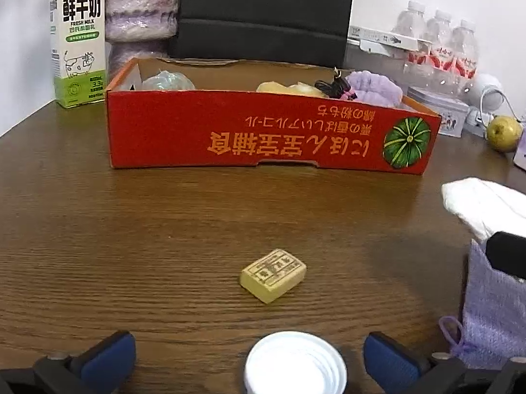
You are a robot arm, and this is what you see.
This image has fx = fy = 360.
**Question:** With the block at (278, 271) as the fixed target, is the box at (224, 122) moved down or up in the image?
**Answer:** Down.

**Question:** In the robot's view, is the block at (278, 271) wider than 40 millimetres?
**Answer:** No.

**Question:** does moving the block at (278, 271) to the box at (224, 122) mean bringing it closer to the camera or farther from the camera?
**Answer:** Farther.

